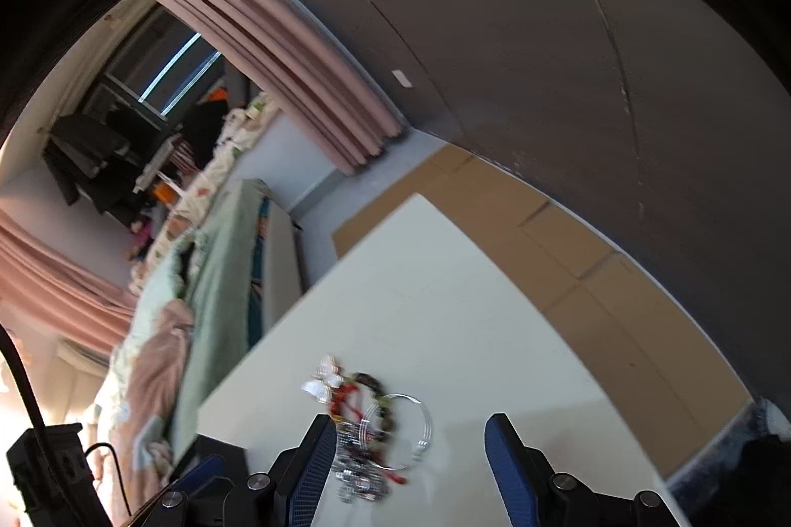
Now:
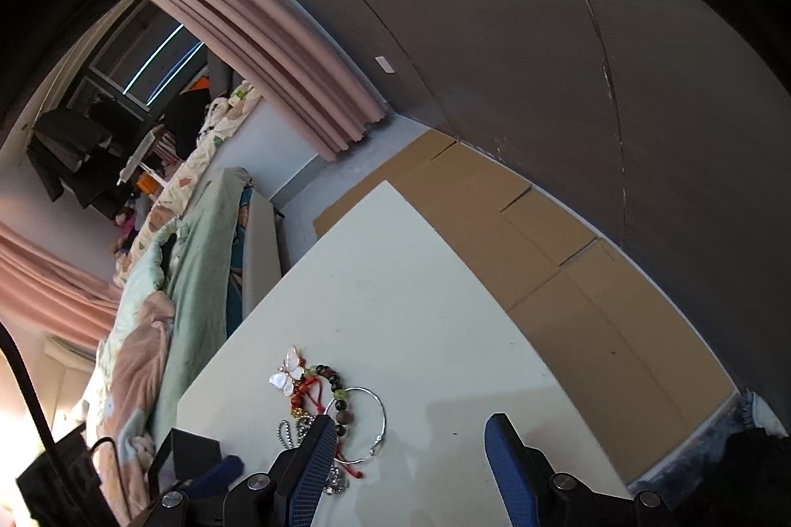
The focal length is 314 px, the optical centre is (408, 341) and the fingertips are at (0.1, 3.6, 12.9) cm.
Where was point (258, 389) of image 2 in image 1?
[289, 397]
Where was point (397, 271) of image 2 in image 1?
[436, 280]
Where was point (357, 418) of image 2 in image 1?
[399, 424]
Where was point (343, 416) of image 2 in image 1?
[386, 423]
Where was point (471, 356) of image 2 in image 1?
[515, 364]
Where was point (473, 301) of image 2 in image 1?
[515, 309]
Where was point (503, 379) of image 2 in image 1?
[548, 385]
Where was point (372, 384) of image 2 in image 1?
[413, 391]
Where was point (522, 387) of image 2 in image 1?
[569, 395]
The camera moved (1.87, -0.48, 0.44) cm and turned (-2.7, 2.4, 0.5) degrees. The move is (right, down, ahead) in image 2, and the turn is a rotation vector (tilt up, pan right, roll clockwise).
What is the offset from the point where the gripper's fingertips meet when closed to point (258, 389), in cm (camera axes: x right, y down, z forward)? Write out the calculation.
In image 1: (289, 397)
Lens distortion: too large to triangulate
Depth by eye: about 26.9 cm
Right of the camera: about -14.1 cm
Down from the camera: about 4.5 cm
From the fingertips = (right, down, depth) - fingertips = (-14.1, 4.5, 26.9) - (0.1, 3.6, 12.9) = (-14.2, 0.9, 14.0) cm
Between the fingers? no
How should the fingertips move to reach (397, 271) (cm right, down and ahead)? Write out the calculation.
In image 1: (436, 280)
Lens distortion: small
Without the rotation = (436, 280) rotated by (2.7, -2.4, -0.5) degrees = (422, 264)
Disparity in x = 422 - 397 = 25 px
Pixels from centre = 422 - 408 = 14 px
Depth = (focal length * move right - pixels from centre * move ahead) / disparity = (314 * 1.87 - 14 * 0.44) / 25 = (587.18 - 6.16) / 25 = 581.02 / 25 = 23.2 cm
Right of the camera = (x - centre x) * depth / focal length = (397 - 408) * 23.2 / 314 = -0.8 cm
Down from the camera = (y - centre y) * depth / focal length = (271 - 341) * 23.2 / 314 = -5.2 cm
From the fingertips = (right, down, depth) - fingertips = (-0.8, -5.2, 23.2) - (0.1, 3.6, 12.9) = (-0.9, -8.8, 10.3) cm
Between the fingers? no
